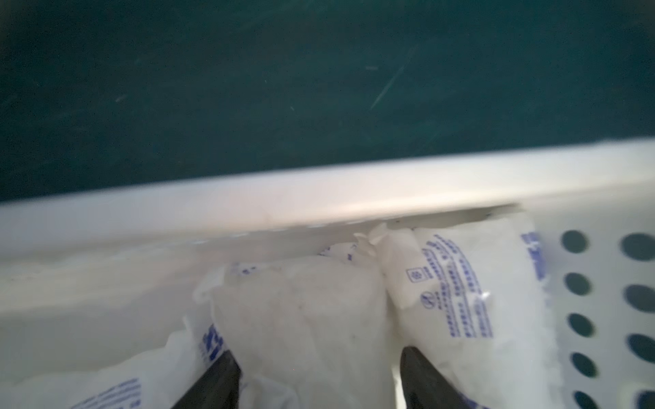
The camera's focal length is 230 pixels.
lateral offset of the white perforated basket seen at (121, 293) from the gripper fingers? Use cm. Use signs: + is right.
-8.7
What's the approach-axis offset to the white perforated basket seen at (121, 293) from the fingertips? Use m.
0.012
